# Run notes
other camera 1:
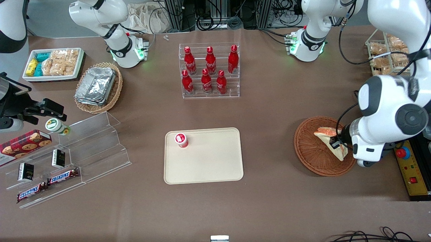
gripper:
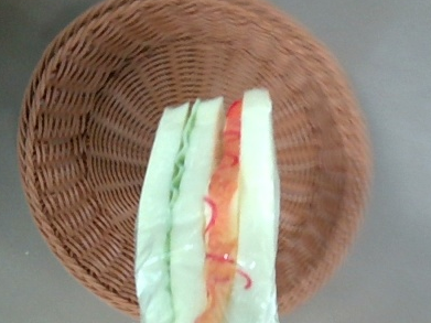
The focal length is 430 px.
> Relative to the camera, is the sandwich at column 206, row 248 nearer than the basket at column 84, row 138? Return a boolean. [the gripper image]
true
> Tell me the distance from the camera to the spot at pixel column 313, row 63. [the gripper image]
That's 31.4 cm.
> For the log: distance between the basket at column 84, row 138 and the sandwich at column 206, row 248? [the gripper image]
About 30.5 cm.
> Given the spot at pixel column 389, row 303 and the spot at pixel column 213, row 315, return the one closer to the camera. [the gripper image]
Going with the spot at pixel column 213, row 315.
